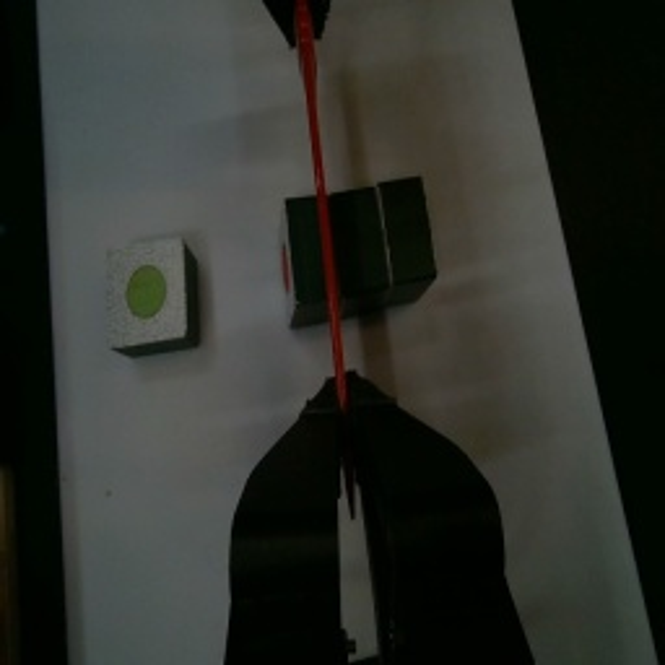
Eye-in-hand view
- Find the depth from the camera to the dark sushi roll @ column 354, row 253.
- about 0.162m
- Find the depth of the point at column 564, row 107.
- about 0.210m
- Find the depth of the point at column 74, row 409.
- about 0.193m
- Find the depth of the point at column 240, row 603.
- about 0.071m
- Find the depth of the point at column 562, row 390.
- about 0.199m
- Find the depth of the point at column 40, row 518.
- about 0.185m
